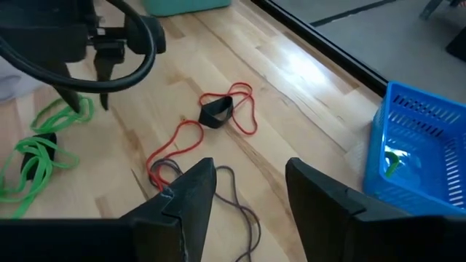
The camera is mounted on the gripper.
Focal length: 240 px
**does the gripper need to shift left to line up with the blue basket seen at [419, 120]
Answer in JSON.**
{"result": false}

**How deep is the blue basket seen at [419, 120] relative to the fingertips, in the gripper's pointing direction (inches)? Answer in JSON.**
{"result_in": 7.8}

